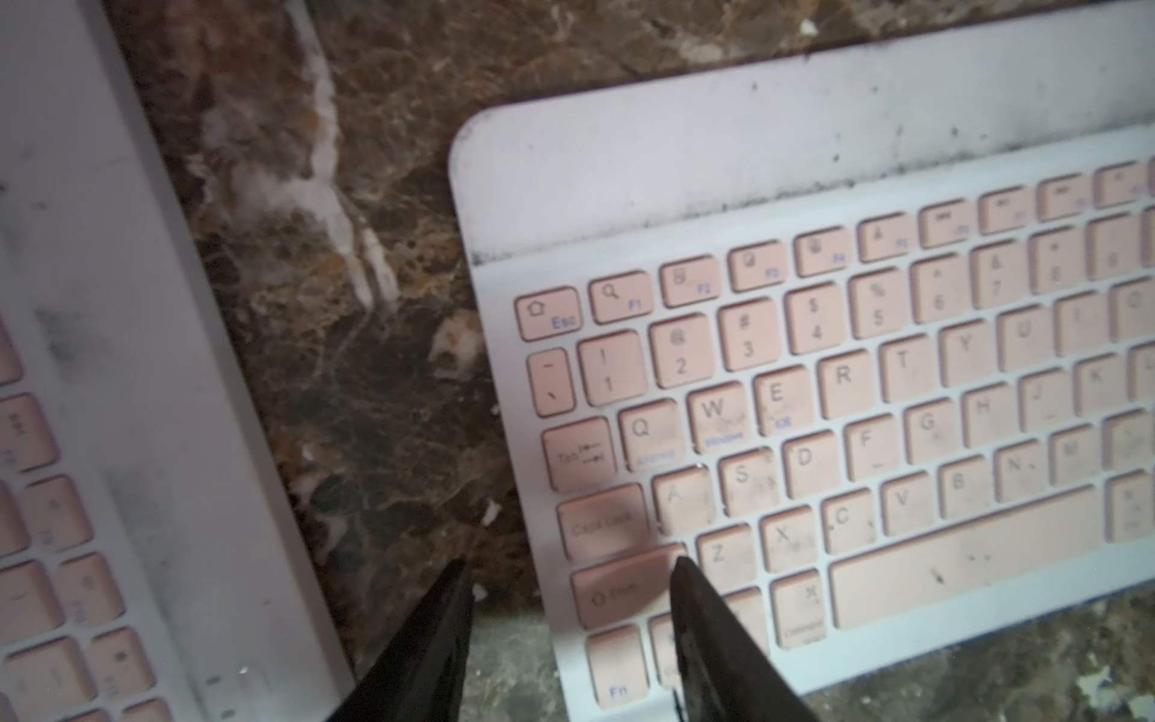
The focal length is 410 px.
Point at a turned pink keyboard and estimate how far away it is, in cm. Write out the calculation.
Location: (916, 434)
Edges: (815, 228), (926, 605)
Size in pixels = √((926 - 815)² + (605 - 228)²) = 393 px
Physical size ≈ 10.6 cm
Distance = focal length × physical size / size in pixels = 410 × 10.6 / 393 = 11.1 cm
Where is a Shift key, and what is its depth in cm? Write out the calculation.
Location: (619, 588)
Edges: (625, 558), (639, 611)
Size in pixels = √((639 - 625)² + (611 - 558)²) = 55 px
Physical size ≈ 1.4 cm
Distance = focal length × physical size / size in pixels = 410 × 1.4 / 55 = 10.4 cm
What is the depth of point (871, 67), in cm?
9.6
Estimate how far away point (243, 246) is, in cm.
8.4
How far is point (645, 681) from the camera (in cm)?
10.7
